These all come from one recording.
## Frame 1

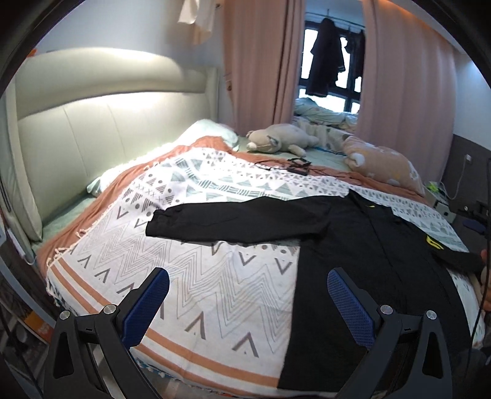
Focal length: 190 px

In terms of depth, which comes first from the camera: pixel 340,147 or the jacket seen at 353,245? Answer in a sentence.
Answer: In the comparison between pixel 340,147 and the jacket seen at 353,245, the closer to the camera is the jacket seen at 353,245.
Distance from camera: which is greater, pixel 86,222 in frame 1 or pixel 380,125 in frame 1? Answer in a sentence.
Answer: Of pixel 86,222 in frame 1 and pixel 380,125 in frame 1, the one sitting further away is pixel 380,125 in frame 1.
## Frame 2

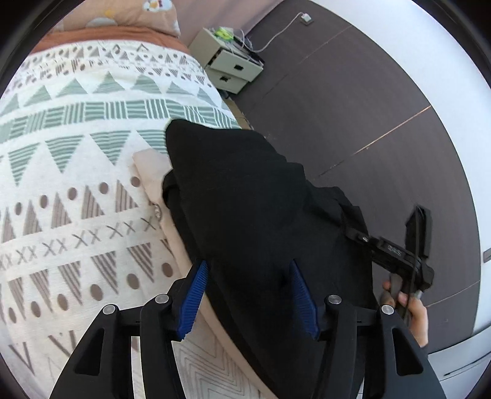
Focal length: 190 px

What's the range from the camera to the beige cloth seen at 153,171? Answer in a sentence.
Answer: The range from the camera to the beige cloth seen at 153,171 is 0.22 m.
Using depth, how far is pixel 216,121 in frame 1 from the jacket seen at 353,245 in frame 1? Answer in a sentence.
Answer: In the real scene, pixel 216,121 in frame 1 and the jacket seen at 353,245 in frame 1 are separated by 1.62 m, point to point.
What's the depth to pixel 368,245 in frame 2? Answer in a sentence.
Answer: Pixel 368,245 in frame 2 appears at a camera distance of 0.24 m.
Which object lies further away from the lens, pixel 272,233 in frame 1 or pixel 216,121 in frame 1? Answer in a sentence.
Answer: When pixel 272,233 in frame 1 and pixel 216,121 in frame 1 are compared by camera distance, the farther is pixel 216,121 in frame 1.
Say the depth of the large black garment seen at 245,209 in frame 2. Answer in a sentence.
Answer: The z-distance from the camera to the large black garment seen at 245,209 in frame 2 is 0.14 m.
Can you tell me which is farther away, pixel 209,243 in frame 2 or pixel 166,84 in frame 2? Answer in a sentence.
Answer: For pixel 209,243 in frame 2 versus pixel 166,84 in frame 2, the deeper object is pixel 166,84 in frame 2.
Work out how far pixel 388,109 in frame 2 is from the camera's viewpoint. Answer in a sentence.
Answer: Along the camera's viewing axis, pixel 388,109 in frame 2 is 0.73 m out.
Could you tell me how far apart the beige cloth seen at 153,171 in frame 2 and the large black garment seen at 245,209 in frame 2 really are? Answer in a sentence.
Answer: The vector from the beige cloth seen at 153,171 in frame 2 to the large black garment seen at 245,209 in frame 2 has a length of 0.15 m.
